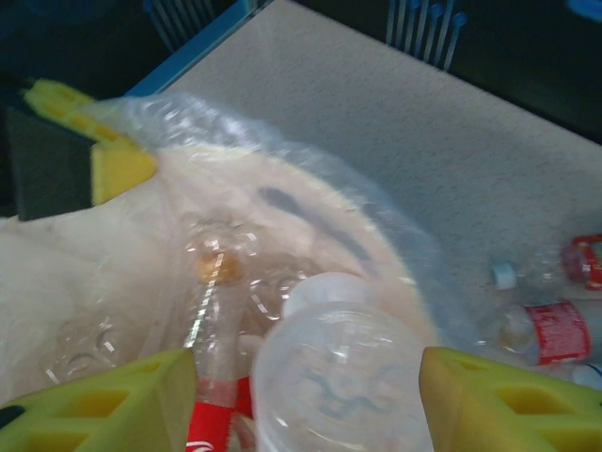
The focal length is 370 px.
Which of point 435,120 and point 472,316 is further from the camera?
point 435,120

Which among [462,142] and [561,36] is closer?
[561,36]

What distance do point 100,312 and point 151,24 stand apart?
583 mm

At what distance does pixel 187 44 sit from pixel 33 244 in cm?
62.1

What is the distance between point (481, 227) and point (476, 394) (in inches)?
17.34

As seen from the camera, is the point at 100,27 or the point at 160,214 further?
the point at 100,27

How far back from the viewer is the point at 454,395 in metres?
0.075

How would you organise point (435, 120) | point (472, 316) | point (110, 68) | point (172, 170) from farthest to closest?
point (110, 68), point (435, 120), point (472, 316), point (172, 170)

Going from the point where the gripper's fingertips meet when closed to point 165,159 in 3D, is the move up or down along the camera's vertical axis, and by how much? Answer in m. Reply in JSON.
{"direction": "up", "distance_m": 0.072}

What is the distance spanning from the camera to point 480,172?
493mm

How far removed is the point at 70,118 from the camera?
0.171m

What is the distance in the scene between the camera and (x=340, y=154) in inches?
21.21

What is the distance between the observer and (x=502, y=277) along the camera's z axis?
1.312ft

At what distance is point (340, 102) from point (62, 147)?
0.479 meters

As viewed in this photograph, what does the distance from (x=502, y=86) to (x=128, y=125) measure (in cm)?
53.3

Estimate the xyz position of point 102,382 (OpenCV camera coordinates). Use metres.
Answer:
(-0.039, 0.030, 0.072)

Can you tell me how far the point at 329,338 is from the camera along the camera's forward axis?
14.4 centimetres

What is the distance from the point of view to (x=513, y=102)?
530mm

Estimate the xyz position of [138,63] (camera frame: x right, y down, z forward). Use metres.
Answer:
(-0.300, -0.304, 0.668)

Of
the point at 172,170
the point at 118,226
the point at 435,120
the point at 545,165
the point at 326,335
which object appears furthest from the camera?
the point at 435,120

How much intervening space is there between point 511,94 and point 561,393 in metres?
0.570

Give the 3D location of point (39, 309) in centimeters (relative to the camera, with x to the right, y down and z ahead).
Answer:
(-16.9, 5.1, 23.5)

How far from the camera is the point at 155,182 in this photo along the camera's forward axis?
0.213 m

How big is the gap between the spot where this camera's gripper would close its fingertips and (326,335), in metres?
0.053

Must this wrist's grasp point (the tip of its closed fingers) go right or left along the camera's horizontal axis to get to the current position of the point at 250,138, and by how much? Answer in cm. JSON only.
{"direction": "left", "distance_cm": 2.6}

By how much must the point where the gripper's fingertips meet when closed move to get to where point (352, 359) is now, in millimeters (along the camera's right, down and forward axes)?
(18, 15, 48)

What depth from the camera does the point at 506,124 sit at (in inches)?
20.40
